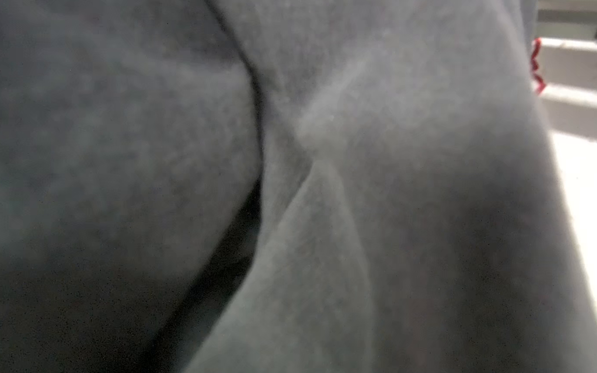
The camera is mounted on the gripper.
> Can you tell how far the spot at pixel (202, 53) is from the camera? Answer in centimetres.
The spot at pixel (202, 53) appears at a camera distance of 6.5 centimetres.
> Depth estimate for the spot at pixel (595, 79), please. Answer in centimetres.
The spot at pixel (595, 79) lies at roughly 19.6 centimetres from the camera.
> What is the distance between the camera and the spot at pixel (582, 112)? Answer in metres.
The range from the camera to the spot at pixel (582, 112) is 0.206 metres.
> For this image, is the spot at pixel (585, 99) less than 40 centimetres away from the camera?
Yes.
